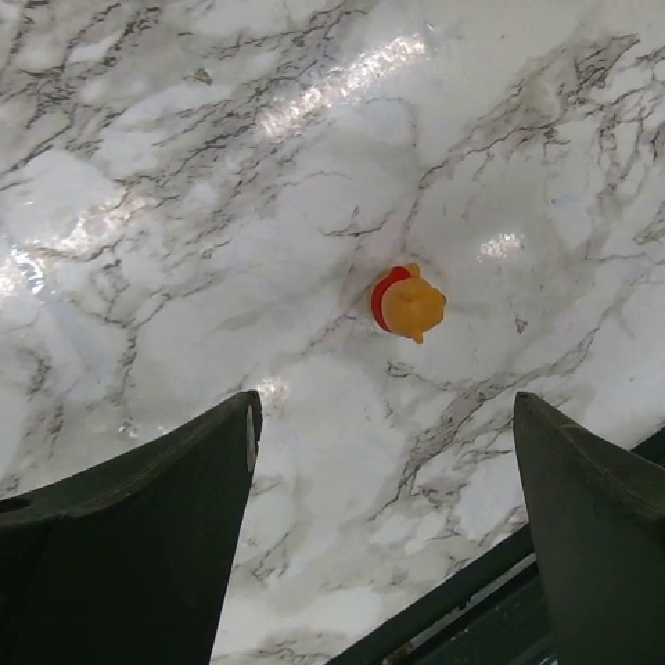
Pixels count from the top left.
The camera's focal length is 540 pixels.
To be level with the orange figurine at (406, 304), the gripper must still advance 6.8cm.
